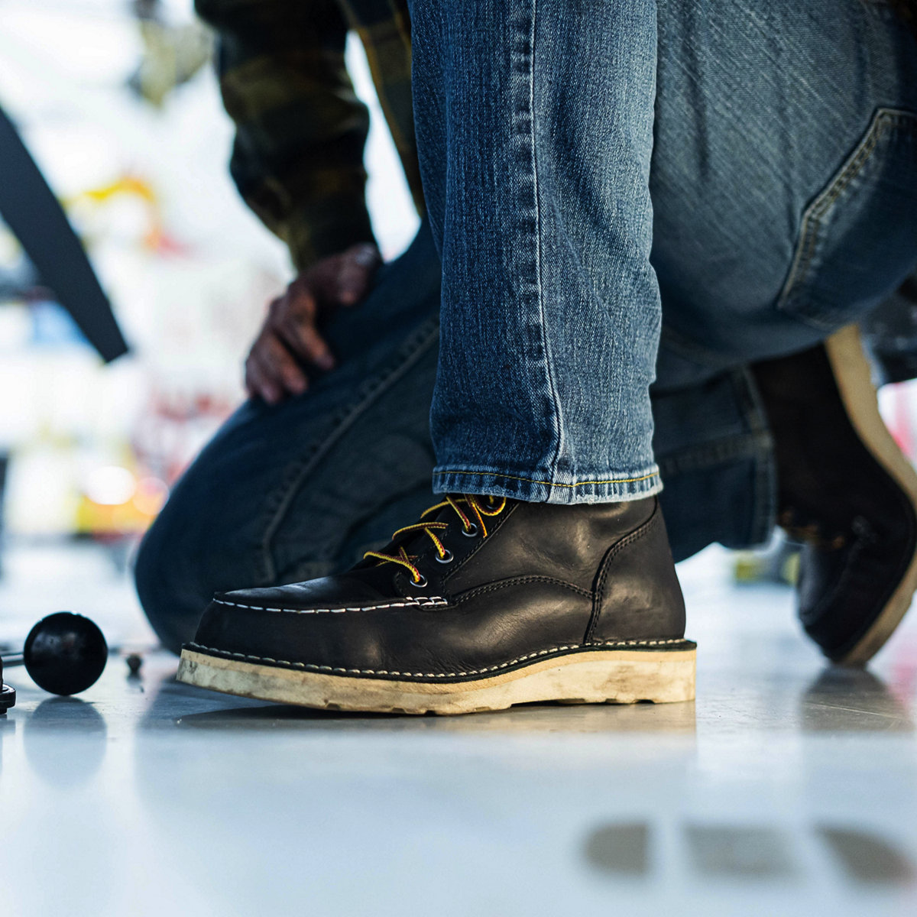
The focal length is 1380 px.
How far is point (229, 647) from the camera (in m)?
0.770
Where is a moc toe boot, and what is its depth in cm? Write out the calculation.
Pixel: (468, 616)
Edge pixels: (182, 652), (680, 591)
Apparent size = sqrt((680 - 182)^2 + (652 - 591)^2) = 502 px
True size ≈ 29.3 cm
Depth = focal length * true size / apparent size = 1380 * 29.3 / 502 = 80.5 cm
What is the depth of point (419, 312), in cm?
117.6
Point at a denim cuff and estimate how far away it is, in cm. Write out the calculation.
Pixel: (546, 487)
Edge pixels: (432, 483), (660, 489)
Apparent size = sqrt((660 - 432)^2 + (489 - 483)^2) = 228 px
True size ≈ 13.4 cm
Depth = focal length * true size / apparent size = 1380 * 13.4 / 228 = 81.1 cm
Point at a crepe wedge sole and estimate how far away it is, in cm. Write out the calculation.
Pixel: (460, 695)
Edge pixels: (182, 680), (691, 680)
Apparent size = 691 - 182 = 509 px
True size ≈ 29.5 cm
Depth = focal length * true size / apparent size = 1380 * 29.5 / 509 = 80.0 cm
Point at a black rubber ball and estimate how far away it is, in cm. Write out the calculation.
Pixel: (65, 652)
Edge pixels: (26, 665), (105, 641)
Apparent size = sqrt((105 - 26)^2 + (665 - 641)^2) = 83 px
True size ≈ 5.2 cm
Depth = focal length * true size / apparent size = 1380 * 5.2 / 83 = 86.5 cm
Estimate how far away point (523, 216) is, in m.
0.792
